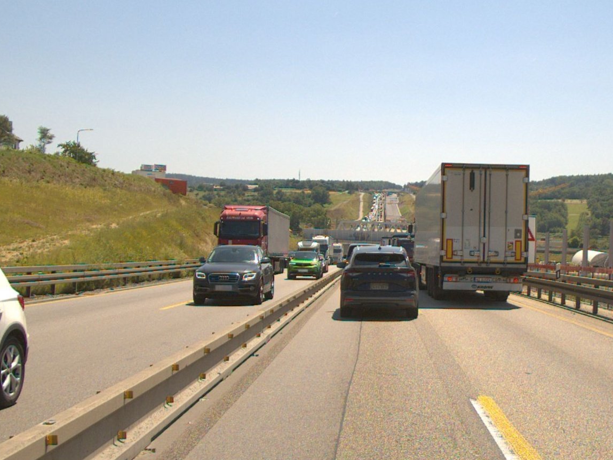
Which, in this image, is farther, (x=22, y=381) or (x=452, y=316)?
(x=452, y=316)

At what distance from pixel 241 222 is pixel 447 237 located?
27358mm

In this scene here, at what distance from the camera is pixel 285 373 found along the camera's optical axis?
1058 cm

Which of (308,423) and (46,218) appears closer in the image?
(308,423)

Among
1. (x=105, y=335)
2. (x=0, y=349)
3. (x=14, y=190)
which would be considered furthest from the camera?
(x=14, y=190)

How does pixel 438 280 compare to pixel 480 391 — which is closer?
pixel 480 391

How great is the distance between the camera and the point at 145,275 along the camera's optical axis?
4021 centimetres

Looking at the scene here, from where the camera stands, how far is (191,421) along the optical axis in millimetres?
7750

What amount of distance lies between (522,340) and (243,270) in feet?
37.2

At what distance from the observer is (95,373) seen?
10.7 meters

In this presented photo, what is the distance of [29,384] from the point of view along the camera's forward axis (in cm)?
893

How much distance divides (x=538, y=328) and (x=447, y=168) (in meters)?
8.48

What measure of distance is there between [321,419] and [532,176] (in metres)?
18.2

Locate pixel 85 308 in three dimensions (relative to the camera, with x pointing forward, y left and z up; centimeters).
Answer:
(2195, 544, -186)

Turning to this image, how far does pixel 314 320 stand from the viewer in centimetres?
1873

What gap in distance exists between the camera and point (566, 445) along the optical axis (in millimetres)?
6645

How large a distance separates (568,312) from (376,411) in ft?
48.2

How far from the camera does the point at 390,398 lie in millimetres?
8785

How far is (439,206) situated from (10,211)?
145 ft

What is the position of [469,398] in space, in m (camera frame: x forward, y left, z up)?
(8.81, -1.69, -1.67)

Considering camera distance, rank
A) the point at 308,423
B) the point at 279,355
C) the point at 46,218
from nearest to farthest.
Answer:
the point at 308,423 < the point at 279,355 < the point at 46,218

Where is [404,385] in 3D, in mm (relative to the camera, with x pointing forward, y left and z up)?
(9683, -1104, -1678)

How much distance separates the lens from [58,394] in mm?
9255
